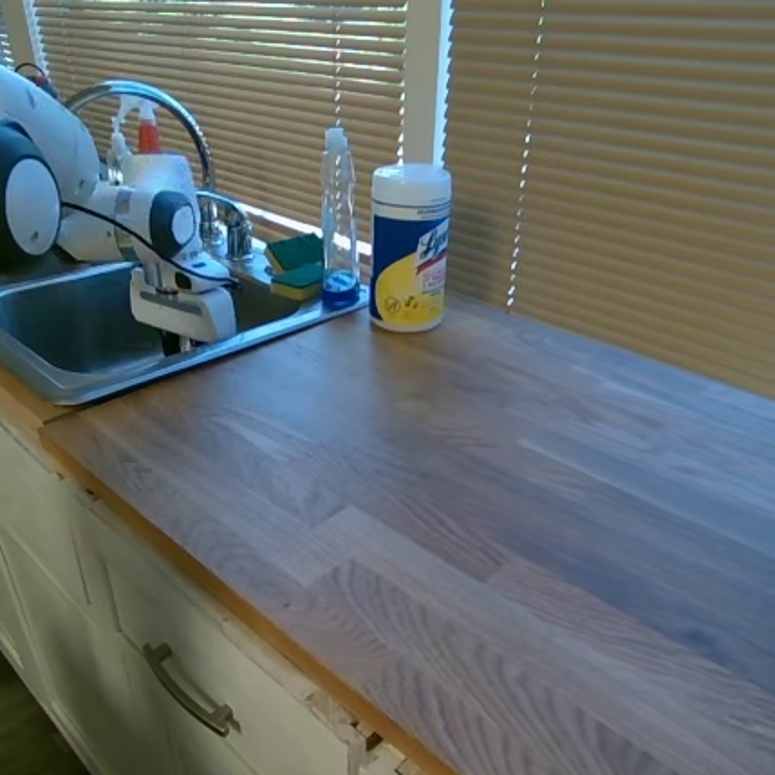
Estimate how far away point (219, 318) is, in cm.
98.9
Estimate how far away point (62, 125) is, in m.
0.622
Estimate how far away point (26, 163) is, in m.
0.501
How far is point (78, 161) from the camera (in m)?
0.652
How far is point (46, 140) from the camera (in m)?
0.602
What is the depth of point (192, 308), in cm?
101.4
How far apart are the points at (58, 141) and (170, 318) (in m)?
0.445
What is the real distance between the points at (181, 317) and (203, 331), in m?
0.048
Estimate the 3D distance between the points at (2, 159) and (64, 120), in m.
0.168
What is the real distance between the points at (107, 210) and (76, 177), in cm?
21.9
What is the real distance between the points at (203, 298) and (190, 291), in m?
0.019
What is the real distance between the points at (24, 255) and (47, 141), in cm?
14.9
